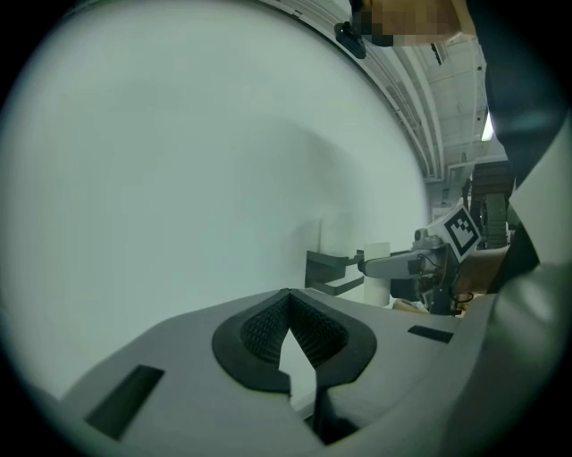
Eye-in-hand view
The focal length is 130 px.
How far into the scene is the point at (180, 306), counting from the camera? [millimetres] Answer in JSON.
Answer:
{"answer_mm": 180}
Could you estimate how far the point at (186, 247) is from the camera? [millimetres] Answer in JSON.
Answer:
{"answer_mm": 192}
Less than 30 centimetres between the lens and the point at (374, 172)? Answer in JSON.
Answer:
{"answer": false}
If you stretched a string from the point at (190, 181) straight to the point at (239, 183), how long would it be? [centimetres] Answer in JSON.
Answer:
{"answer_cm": 8.7}
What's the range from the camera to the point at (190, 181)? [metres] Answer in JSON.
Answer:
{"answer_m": 0.192}
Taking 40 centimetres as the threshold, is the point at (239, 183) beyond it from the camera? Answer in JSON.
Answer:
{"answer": false}
